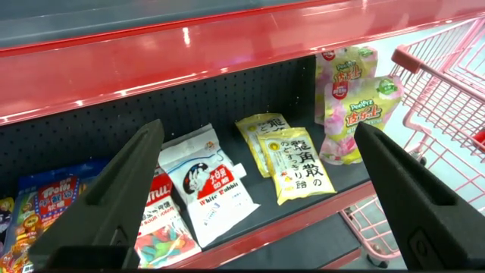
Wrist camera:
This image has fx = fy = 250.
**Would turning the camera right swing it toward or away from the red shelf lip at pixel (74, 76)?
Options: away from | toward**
away from

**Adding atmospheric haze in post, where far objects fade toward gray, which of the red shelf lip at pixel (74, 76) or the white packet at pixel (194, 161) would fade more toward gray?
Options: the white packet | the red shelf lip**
the white packet

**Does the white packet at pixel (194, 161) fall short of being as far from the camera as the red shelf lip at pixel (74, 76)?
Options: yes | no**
no

